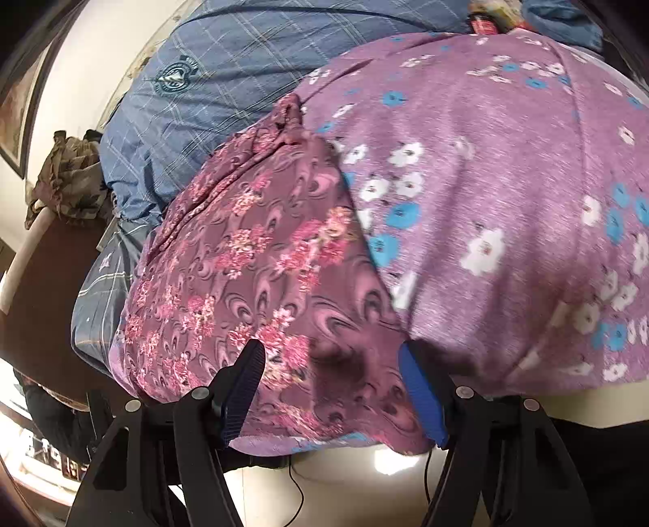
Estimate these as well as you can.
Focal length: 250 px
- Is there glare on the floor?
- Yes, a bright spot
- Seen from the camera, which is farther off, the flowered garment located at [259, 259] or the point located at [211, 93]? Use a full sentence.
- Of the flowered garment located at [259, 259] and the point located at [211, 93], the more distant from the viewpoint is the point located at [211, 93].
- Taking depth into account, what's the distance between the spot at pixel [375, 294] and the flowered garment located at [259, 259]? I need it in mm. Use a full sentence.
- As the crow flies, the spot at pixel [375, 294] to the flowered garment located at [259, 259] is 105 millimeters.
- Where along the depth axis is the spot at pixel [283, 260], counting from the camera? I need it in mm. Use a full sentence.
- The distance from the camera to the spot at pixel [283, 260] comes out to 179 millimeters.
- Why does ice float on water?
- Ice floats because it is less dense than liquid water.
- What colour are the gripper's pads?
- Blue
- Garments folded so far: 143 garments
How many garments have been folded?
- 143 garments have been folded so far.
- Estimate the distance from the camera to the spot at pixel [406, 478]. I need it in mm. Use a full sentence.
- The distance between the lens and the spot at pixel [406, 478] is 397 millimeters.
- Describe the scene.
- A heap of patterned fabric fills the view, with flowered purple and maroon pieces and a blue checked piece behind them. Two dark gripper jaws with blue pads reach in from the bottom edge. A pale, shiny floor shows below, and a crumpled brownish cloth sits at the left.
